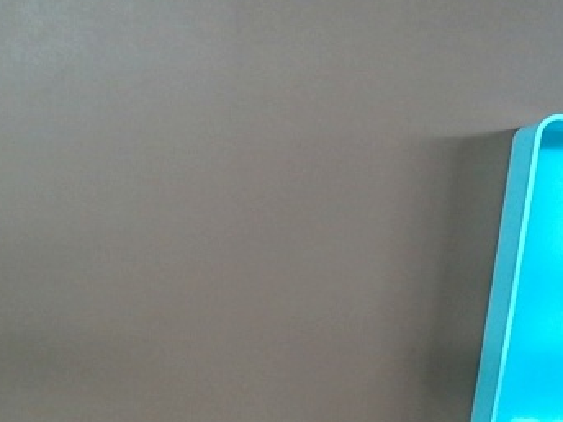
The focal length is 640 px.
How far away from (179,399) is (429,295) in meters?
0.256

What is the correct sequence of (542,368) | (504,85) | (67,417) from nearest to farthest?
1. (504,85)
2. (542,368)
3. (67,417)

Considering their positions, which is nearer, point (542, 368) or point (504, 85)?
point (504, 85)

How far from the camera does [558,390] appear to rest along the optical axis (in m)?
0.560

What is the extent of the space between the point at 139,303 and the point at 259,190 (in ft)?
0.505

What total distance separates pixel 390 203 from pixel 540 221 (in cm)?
13.2

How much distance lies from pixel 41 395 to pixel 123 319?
4.60 inches

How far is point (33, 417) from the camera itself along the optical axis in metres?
0.616

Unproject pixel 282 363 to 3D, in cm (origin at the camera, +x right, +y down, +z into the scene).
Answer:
(0.1, 14.3, 58.2)

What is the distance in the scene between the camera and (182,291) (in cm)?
58.1

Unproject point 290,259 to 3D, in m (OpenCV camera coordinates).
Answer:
(0.009, 0.044, 0.566)

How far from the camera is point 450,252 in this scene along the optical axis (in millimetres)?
551

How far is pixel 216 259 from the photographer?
573 millimetres

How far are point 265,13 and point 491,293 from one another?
1.004ft

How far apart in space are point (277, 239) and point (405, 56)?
189mm

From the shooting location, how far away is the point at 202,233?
57.0 centimetres

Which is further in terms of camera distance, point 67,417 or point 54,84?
point 67,417

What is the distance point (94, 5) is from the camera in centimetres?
54.9

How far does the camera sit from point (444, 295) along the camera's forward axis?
557 millimetres

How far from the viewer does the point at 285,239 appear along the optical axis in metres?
0.564

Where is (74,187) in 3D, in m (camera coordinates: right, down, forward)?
(-0.182, -0.020, 0.575)

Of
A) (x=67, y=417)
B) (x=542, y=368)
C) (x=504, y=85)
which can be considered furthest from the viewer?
(x=67, y=417)

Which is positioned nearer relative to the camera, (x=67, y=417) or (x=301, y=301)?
(x=301, y=301)
